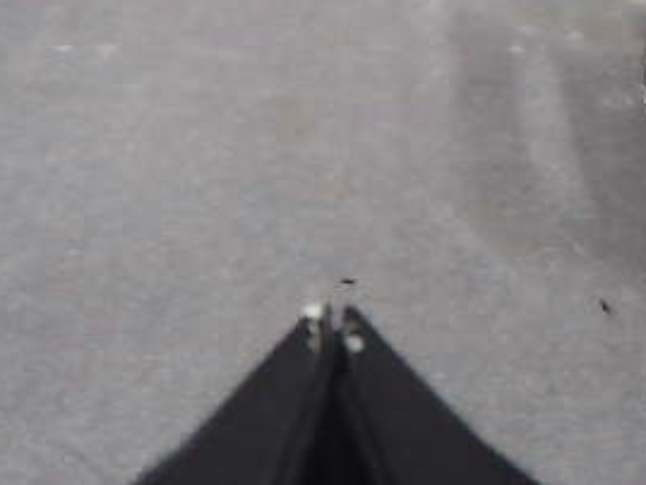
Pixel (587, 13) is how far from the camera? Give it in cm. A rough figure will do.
I'd say 44cm.
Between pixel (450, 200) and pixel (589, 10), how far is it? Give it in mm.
approx 148mm
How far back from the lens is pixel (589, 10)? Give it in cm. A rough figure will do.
Estimated at 44cm.
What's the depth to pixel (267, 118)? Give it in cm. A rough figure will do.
37cm.
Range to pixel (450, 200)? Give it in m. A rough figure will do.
The camera is 0.34m from pixel (450, 200).
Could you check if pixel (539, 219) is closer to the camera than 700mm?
yes
